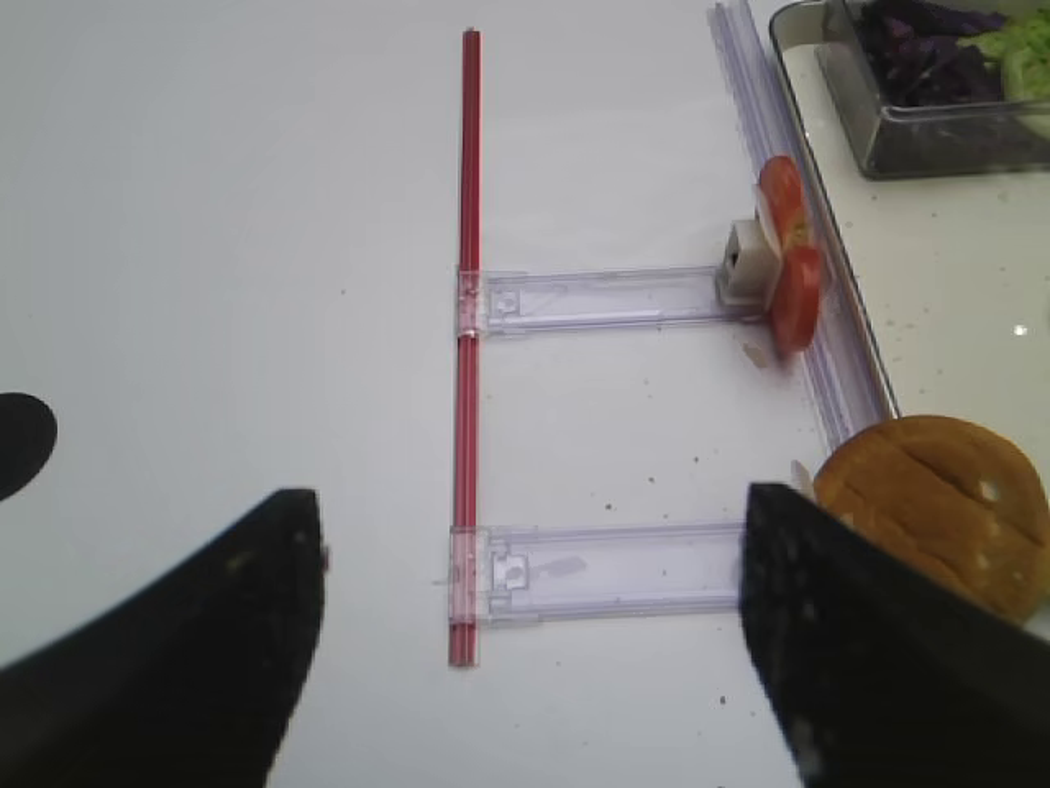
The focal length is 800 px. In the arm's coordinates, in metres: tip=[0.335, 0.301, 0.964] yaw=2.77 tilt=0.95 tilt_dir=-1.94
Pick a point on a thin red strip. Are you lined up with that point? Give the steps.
Thin red strip: pixel (465, 499)
Spot straight below the gripper: (533, 746)
Gap right in the picture ~ -0.028 m
Gap up in the picture ~ 0.097 m
Picture right, in the arm's axes = (cos(yaw), sin(yaw)) = (cos(2.77), sin(2.77)) = (-0.932, 0.363)
Picture up, in the arm's axes = (-sin(yaw), cos(yaw)) = (-0.363, -0.932)
Move = gap right * picture right + gap up * picture up = -0.028 * (-0.932, 0.363) + 0.097 * (-0.363, -0.932) = (-0.009, -0.101) m
New position = tip + move = (0.335, 0.301) + (-0.009, -0.101) = (0.326, 0.200) m
Length of the move = sqrt((-0.009)**2 + (-0.101)**2) = 0.101 m
Lined up (within 0.02 m)? 0.101 >= 0.02, so no
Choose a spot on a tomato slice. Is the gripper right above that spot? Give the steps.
Tomato slice: pixel (796, 296)
Spot straight below the gripper: (533, 746)
Gap right in the picture ~ 0.116 m
Gap up in the picture ~ 0.165 m
Picture right, in the arm's axes = (cos(yaw), sin(yaw)) = (cos(2.77), sin(2.77)) = (-0.932, 0.363)
Picture up, in the arm's axes = (-sin(yaw), cos(yaw)) = (-0.363, -0.932)
Move = gap right * picture right + gap up * picture up = 0.116 * (-0.932, 0.363) + 0.165 * (-0.363, -0.932) = (-0.168, -0.112) m
New position = tip + move = (0.335, 0.301) + (-0.168, -0.112) = (0.167, 0.189) m
Length of the move = sqrt((-0.168)**2 + (-0.112)**2) = 0.202 m
Lined up (within 0.02 m)? 0.202 >= 0.02, so no
